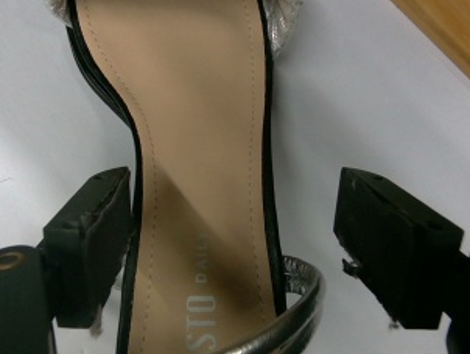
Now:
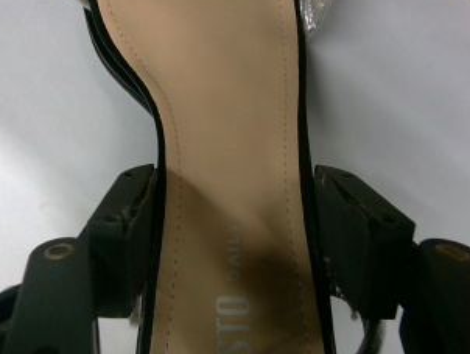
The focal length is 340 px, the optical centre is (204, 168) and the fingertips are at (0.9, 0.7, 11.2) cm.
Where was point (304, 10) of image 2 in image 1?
[271, 31]
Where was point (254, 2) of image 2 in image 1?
[226, 25]
